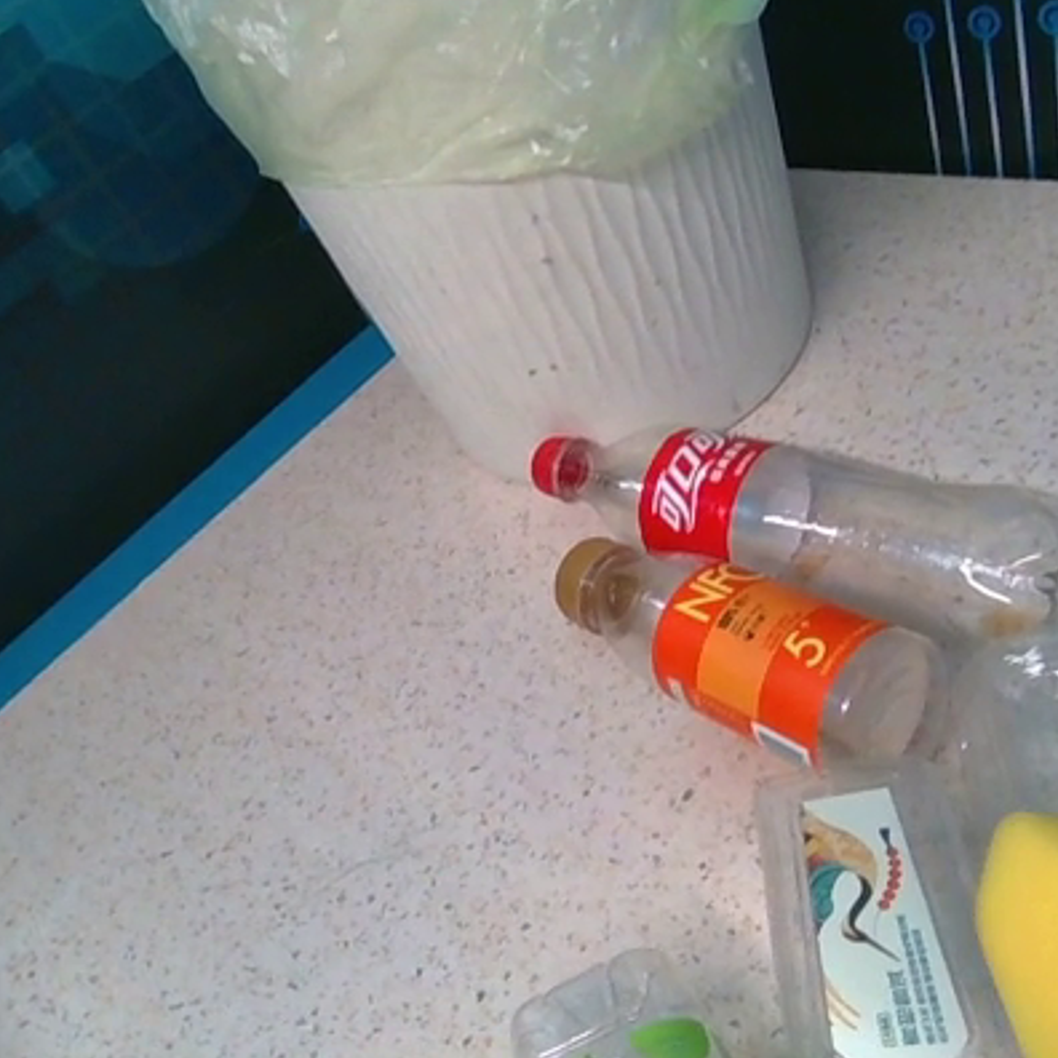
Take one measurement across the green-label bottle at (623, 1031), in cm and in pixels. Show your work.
Physical size ~ 5.6 cm
Opposite edges: (511, 1031), (712, 1031)
Apparent size = 712 - 511 = 201 px
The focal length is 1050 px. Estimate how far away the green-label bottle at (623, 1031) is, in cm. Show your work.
Distance = focal length * physical size / apparent size = 1050 * 5.6 / 201 = 29.3 cm
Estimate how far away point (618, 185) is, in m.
0.430
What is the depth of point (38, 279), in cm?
65.9
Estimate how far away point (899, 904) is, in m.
0.276
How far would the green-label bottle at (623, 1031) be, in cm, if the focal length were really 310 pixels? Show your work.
Distance = focal length * physical size / apparent size = 310 * 5.6 / 201 = 8.6 cm
